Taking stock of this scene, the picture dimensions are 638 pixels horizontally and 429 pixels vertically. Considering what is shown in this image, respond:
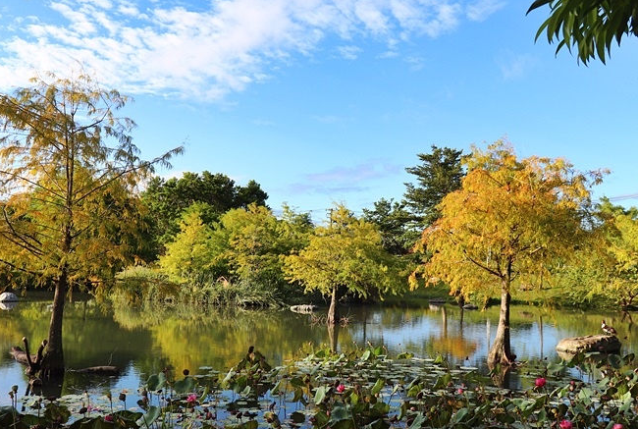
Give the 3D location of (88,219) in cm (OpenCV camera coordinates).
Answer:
(-312, 7, 735)

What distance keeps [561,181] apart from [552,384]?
3.41m

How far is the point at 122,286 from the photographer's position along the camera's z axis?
7880 mm

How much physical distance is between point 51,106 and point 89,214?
5.01 ft

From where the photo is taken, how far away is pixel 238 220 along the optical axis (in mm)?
21629

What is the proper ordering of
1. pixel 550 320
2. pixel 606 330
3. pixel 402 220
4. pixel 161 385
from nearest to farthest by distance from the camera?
pixel 161 385
pixel 606 330
pixel 550 320
pixel 402 220

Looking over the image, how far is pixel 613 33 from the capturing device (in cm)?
259

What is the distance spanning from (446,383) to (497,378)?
7.04 feet

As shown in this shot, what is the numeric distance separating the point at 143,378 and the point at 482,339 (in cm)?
749

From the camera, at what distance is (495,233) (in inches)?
330

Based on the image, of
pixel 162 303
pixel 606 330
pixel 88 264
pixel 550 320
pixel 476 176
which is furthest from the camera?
pixel 162 303

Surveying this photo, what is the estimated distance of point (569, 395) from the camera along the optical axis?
553 cm

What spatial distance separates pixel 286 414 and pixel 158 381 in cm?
118

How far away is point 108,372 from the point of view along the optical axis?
7293 mm

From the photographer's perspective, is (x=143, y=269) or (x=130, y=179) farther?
(x=143, y=269)

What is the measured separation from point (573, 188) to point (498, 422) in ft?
16.8

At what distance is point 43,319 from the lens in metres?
13.6

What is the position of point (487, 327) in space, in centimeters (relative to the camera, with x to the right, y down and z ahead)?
(432, 290, 1393)

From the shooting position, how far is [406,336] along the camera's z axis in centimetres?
1212

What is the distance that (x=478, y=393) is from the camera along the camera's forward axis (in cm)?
548

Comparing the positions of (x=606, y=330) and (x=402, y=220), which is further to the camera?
(x=402, y=220)

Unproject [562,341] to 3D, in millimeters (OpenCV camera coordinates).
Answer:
(4668, 2426, 10406)

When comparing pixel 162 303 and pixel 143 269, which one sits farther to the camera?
pixel 143 269
